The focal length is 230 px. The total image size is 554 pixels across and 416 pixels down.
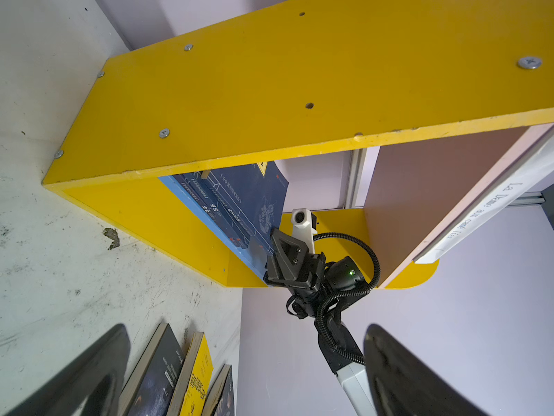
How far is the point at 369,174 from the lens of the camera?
0.688 metres

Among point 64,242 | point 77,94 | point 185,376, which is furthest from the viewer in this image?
point 185,376

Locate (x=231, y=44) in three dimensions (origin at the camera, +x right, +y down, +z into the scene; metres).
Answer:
(-0.050, -0.167, 0.247)

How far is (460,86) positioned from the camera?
16.6cm

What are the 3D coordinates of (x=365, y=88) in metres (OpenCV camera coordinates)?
(0.064, -0.083, 0.182)

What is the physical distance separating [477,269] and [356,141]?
0.848 metres

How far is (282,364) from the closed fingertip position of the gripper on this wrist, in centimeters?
79.7

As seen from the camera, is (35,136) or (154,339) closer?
(35,136)

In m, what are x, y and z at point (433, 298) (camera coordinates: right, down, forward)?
(0.469, 0.256, 0.775)

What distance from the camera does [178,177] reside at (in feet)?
0.680

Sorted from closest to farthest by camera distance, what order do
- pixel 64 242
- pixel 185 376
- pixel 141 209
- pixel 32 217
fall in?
pixel 32 217 < pixel 64 242 < pixel 141 209 < pixel 185 376

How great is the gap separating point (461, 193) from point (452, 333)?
2.272ft

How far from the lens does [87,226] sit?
10.17 inches

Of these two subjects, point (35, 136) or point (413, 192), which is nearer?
point (35, 136)

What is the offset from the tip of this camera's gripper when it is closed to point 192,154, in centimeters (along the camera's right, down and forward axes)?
(-5.9, -9.2, 9.4)

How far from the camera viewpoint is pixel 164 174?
0.196m

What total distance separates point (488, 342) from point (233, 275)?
28.29 inches

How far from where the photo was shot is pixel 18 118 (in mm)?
195

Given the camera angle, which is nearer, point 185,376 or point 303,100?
point 303,100

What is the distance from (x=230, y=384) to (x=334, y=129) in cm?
65.8

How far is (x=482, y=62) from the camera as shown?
0.560 ft

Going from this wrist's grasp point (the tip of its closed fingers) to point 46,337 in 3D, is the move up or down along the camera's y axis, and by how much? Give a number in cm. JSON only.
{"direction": "down", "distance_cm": 7.1}

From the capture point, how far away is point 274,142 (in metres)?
0.176

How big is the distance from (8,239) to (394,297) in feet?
2.930

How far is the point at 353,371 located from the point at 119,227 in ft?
1.346

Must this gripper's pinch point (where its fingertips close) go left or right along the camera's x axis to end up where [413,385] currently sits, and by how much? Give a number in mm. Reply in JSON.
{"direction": "right", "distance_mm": 52}

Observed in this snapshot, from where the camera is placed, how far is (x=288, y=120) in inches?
7.21
